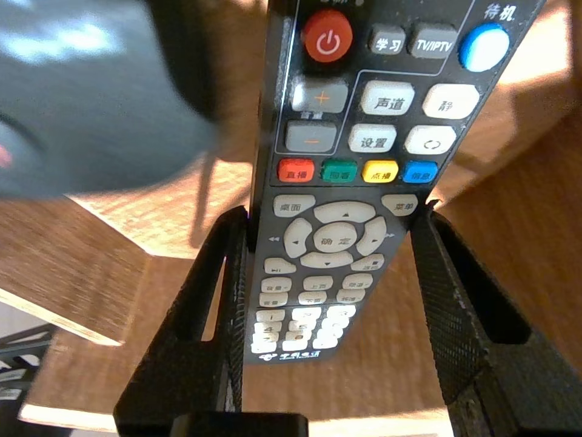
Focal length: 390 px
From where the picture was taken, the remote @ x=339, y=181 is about 0.095 m away.
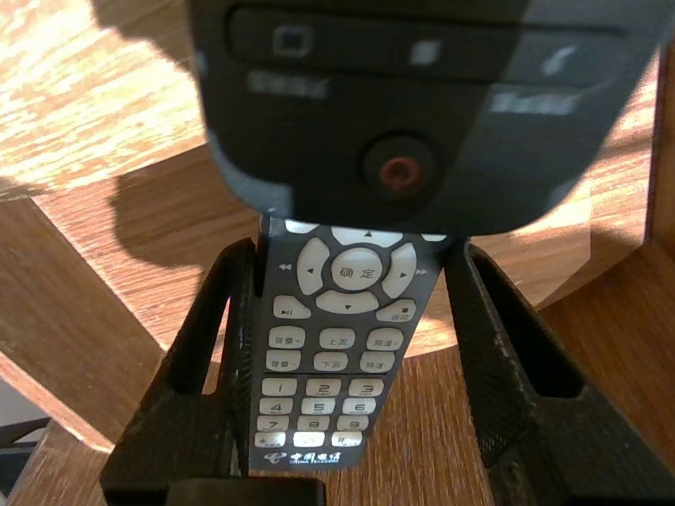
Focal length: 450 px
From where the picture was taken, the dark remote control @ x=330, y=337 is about 0.114 m away.
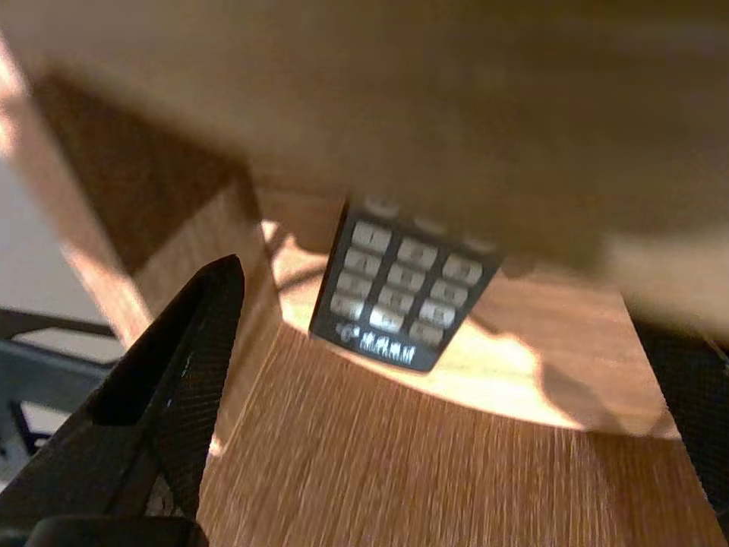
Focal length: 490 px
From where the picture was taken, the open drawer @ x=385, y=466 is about 0.210 m away.
